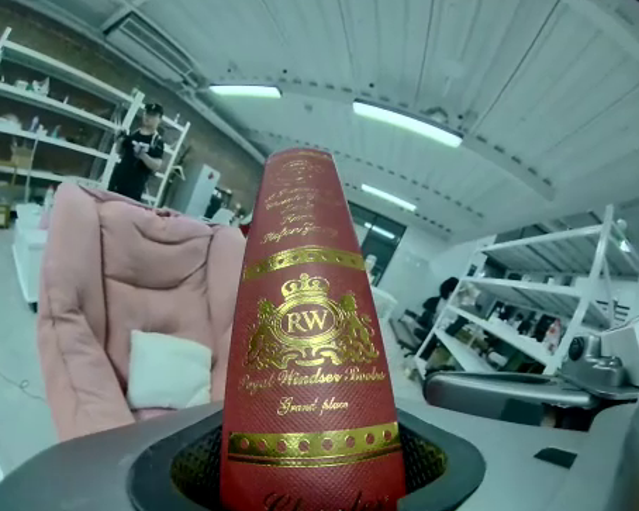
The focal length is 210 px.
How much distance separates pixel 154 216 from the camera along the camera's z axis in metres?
0.52

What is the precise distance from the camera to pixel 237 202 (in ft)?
17.14

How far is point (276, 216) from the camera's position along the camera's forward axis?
115 millimetres

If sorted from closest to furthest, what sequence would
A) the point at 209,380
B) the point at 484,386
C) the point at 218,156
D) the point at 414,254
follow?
1. the point at 484,386
2. the point at 209,380
3. the point at 218,156
4. the point at 414,254

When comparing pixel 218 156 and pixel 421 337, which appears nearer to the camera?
pixel 421 337

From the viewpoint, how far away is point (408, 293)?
5493mm

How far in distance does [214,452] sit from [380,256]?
589.7 cm

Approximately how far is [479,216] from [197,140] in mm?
5637

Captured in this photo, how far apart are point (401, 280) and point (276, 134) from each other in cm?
470.7

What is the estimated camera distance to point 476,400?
0.09m

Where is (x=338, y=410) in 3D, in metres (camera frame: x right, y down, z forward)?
(0.007, 0.049, 0.057)

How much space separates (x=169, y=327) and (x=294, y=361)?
642mm

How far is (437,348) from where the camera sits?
7.432ft

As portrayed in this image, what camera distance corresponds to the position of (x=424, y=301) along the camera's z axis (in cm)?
536.4

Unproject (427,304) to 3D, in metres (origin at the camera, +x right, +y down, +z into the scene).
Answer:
(2.911, 1.241, 5.331)

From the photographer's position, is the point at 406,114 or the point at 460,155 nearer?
the point at 406,114

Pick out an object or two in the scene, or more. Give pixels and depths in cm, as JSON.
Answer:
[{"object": "book", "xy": [306, 399], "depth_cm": 5.9}]

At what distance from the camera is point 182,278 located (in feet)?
1.93
